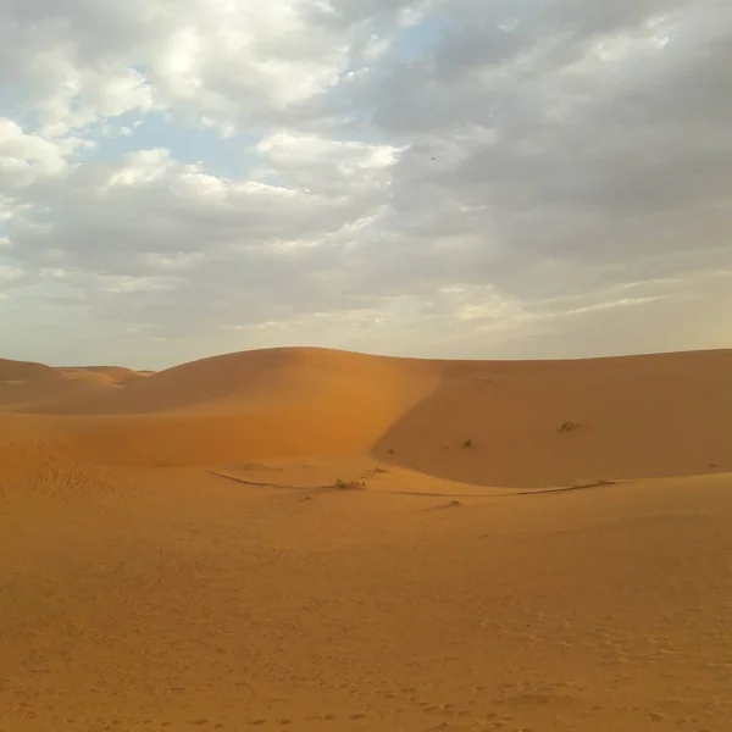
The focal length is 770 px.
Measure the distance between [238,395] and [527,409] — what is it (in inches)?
452

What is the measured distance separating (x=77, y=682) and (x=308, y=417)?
63.6 ft

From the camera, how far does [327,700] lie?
6.46m

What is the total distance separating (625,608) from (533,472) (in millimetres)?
14603

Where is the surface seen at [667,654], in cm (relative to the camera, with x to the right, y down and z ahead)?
(254, 243, 644)

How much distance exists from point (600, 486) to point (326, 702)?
10.2 m

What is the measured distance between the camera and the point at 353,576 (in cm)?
991

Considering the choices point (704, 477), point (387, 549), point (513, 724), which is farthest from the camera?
point (704, 477)

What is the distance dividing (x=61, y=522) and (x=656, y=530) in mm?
10553

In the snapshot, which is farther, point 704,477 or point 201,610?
point 704,477

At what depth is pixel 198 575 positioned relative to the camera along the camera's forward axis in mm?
10602

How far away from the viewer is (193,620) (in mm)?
8906

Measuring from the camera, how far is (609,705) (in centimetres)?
564

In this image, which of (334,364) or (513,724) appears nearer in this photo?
(513,724)

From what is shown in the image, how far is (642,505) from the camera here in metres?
11.8

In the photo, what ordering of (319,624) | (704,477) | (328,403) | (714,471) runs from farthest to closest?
(328,403) > (714,471) > (704,477) > (319,624)

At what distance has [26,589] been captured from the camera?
10406 millimetres

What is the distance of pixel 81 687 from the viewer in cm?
726

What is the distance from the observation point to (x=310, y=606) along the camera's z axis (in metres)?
8.96

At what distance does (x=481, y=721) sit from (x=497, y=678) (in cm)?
82

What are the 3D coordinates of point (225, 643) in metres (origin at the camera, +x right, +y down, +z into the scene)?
(-1.49, 2.93, 8.09)

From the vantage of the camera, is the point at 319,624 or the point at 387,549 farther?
the point at 387,549

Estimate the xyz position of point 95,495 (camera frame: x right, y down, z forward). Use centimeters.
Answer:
(-597, 287, 1692)
